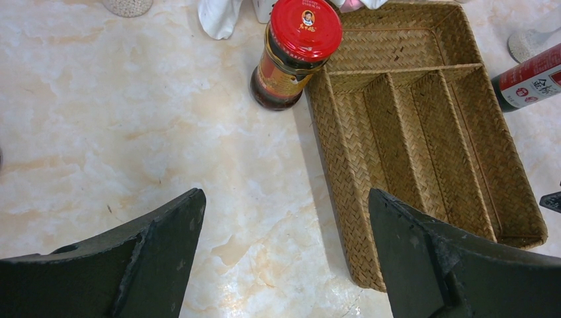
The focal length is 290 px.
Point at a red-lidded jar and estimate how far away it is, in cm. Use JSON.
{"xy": [302, 31], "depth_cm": 24.5}
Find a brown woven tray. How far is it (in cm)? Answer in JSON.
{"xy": [415, 139], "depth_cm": 41.7}
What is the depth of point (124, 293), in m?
0.076
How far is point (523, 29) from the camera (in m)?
0.505
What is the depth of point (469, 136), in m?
0.442
